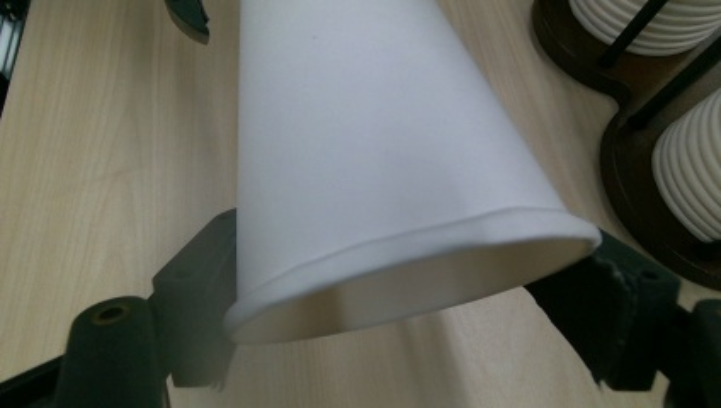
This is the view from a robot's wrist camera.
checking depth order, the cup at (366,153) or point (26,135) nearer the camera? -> the cup at (366,153)
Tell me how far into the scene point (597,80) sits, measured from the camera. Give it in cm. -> around 19.4 cm
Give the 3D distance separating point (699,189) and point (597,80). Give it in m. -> around 0.077 m
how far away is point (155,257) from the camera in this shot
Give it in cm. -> around 17.0 cm
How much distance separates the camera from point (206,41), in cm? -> around 10.9 cm
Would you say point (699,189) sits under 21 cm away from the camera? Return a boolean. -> true
